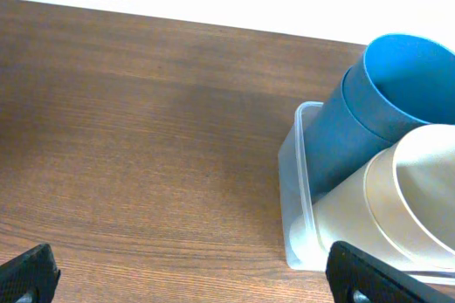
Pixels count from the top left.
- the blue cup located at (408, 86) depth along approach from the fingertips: 8 inches.
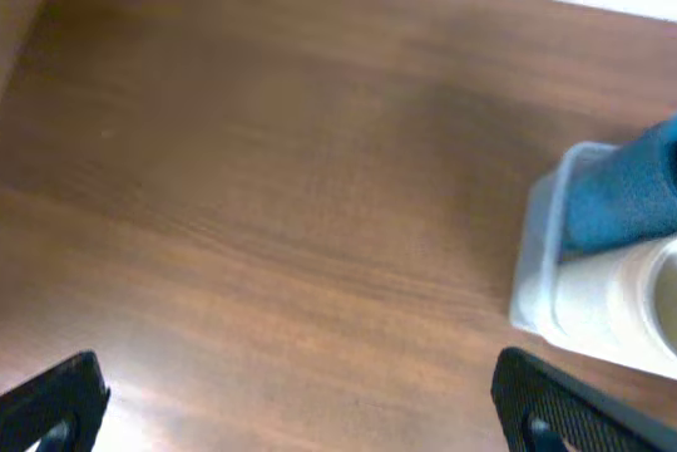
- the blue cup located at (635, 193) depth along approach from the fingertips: 8 inches.
